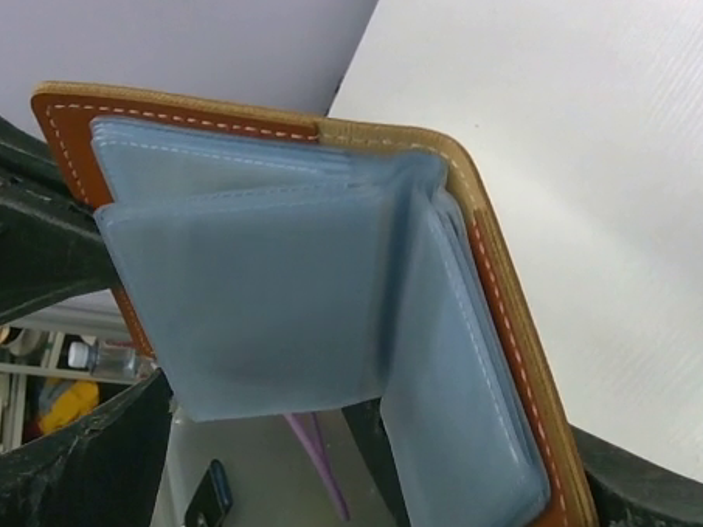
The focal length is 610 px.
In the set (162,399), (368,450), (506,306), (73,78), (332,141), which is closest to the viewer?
(506,306)

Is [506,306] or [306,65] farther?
[306,65]

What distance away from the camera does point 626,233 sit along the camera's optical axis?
345 mm

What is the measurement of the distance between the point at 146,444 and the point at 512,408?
0.258 feet

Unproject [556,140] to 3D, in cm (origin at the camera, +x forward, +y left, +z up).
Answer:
(40.3, -13.3, 8.0)

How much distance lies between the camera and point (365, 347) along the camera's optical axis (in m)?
0.133

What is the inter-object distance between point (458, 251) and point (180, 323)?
2.57 inches

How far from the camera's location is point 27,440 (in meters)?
2.351

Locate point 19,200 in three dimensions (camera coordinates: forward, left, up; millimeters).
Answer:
(140, 76, 14)

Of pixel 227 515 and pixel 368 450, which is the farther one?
pixel 227 515

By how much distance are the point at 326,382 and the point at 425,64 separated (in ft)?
1.507

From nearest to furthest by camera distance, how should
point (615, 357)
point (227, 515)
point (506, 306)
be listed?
1. point (506, 306)
2. point (615, 357)
3. point (227, 515)

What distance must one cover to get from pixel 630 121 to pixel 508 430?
0.324 metres

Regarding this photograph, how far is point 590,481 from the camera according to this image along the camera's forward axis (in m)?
0.081

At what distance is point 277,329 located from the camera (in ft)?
0.431

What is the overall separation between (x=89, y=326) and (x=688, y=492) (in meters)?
0.744

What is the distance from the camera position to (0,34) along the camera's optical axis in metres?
0.598

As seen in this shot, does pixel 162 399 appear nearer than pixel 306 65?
Yes

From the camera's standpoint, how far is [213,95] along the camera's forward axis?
70.2 cm

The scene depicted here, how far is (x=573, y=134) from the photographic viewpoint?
0.392 m

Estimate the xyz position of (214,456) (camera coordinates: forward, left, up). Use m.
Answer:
(0.787, 0.181, -0.255)

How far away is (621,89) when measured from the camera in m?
0.368

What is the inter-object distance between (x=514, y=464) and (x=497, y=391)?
0.010 meters
